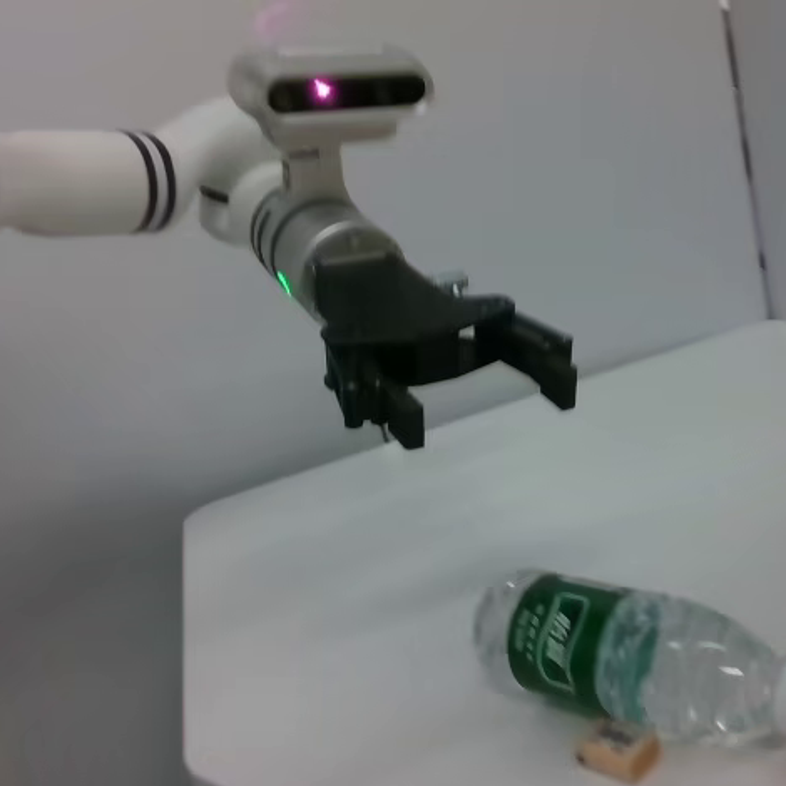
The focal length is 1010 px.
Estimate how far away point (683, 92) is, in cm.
93.9
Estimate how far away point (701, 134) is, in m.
0.956
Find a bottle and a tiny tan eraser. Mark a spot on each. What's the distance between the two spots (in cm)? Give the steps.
Bottle: at (661, 663), depth ≈ 44.0 cm
Tiny tan eraser: at (621, 751), depth ≈ 44.0 cm
Offset in the image plane ≈ 4.2 cm
Depth offset = 44.0 − 44.0 = 0.0 cm
Distance = √(offset in the image plane² + depth offset²) = √(4.2² + 0.0²) = 4.2 cm
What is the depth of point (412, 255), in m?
0.907
